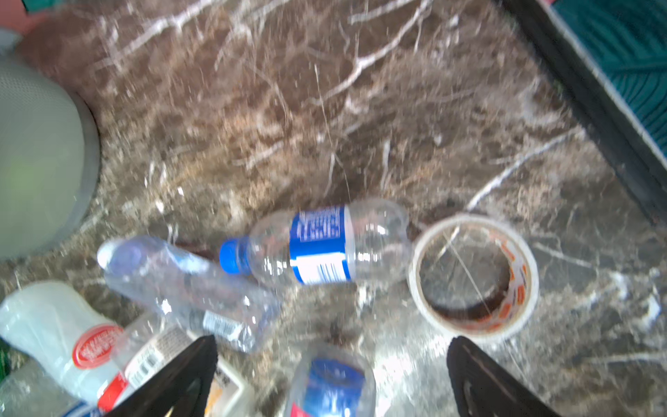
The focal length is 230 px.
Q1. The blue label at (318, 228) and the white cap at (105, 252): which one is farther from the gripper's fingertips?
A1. the white cap

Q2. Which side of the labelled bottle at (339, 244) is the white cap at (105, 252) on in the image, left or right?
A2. left

